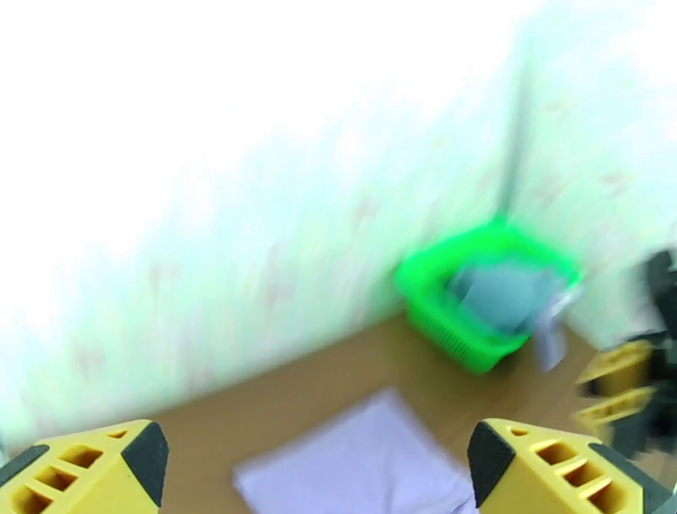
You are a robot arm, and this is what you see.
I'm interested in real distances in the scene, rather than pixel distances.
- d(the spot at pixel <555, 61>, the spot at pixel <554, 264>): 440 mm
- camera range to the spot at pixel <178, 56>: 308 mm
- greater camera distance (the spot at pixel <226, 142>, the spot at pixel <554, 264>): The spot at pixel <554, 264>
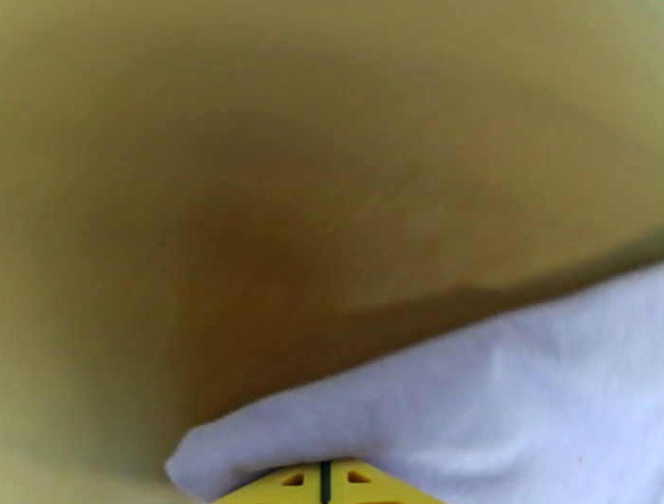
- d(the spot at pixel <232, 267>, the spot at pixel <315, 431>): 41 mm
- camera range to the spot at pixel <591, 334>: 96 mm
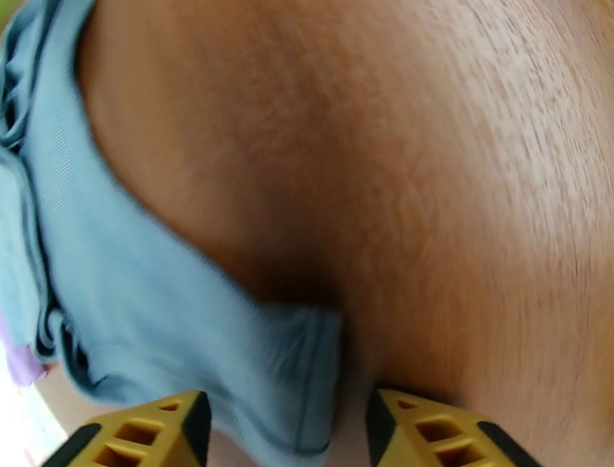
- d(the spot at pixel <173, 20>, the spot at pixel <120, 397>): 182 mm
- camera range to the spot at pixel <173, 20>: 78 mm
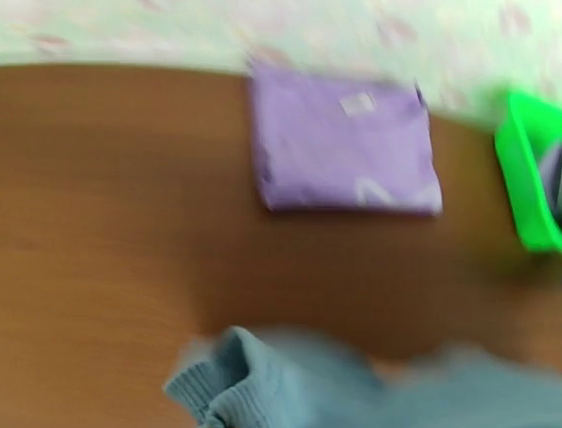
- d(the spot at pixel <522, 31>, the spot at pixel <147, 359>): 646 mm
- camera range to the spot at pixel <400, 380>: 428 mm
